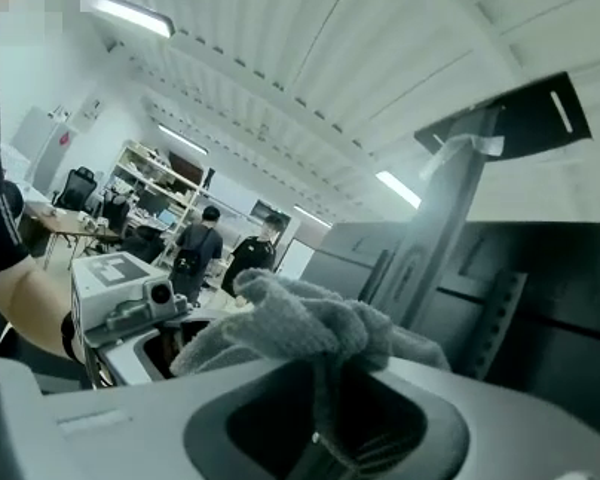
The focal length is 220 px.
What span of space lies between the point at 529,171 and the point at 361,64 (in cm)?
146.2

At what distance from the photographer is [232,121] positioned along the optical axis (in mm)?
3419

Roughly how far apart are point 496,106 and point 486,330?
0.844 ft

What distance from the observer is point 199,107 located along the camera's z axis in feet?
10.89

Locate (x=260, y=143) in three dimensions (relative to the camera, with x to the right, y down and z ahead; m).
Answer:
(-0.692, -1.624, 3.627)

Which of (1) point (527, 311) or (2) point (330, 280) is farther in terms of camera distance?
(2) point (330, 280)

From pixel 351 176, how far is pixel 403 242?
3.10 meters

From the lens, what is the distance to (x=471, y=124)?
0.20 metres

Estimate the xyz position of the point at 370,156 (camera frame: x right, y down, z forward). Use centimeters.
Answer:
(79.3, -96.4, 238.3)

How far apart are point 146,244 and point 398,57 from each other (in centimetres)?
261.5

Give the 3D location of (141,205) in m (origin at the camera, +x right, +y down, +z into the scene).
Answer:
(-3.142, -0.656, 4.039)

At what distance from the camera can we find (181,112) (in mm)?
4037

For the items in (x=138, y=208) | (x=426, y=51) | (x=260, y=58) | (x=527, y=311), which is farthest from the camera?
(x=138, y=208)

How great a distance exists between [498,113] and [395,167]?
238.6 centimetres

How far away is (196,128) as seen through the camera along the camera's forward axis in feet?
15.09

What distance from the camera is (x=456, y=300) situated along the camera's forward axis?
22.7 cm

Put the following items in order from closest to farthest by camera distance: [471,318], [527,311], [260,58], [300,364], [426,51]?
[300,364], [527,311], [471,318], [426,51], [260,58]

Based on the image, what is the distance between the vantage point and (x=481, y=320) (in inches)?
6.31

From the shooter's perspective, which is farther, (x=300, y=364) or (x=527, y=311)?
(x=527, y=311)

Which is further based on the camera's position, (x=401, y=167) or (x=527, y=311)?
(x=401, y=167)

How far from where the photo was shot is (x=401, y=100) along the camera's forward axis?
4.650ft

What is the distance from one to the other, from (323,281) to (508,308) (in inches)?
18.35

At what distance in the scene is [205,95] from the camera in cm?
296.6
